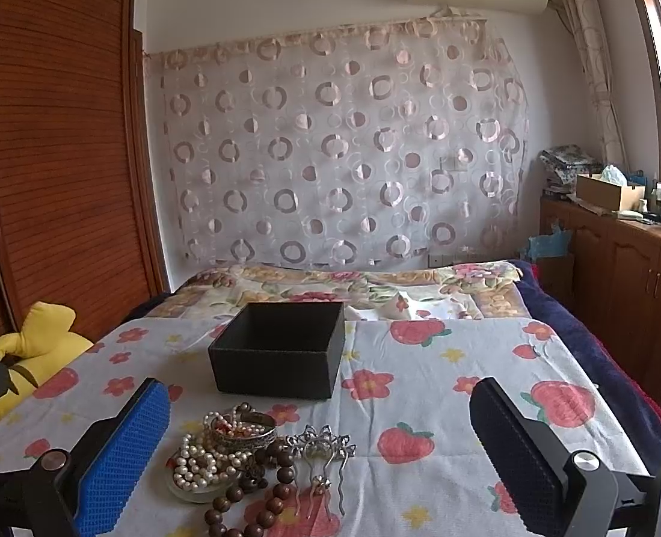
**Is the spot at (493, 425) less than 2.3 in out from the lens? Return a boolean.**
False

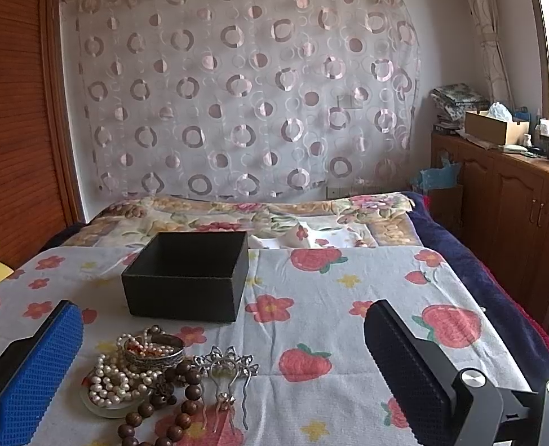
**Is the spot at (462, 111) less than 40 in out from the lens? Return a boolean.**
False

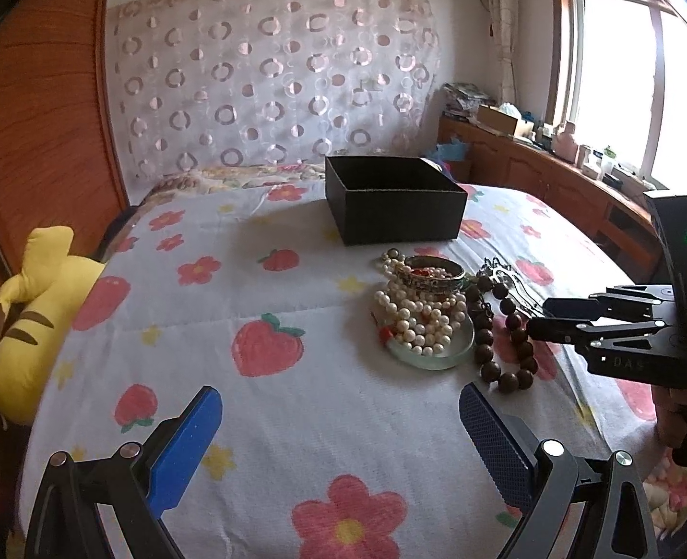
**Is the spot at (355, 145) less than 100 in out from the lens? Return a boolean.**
True

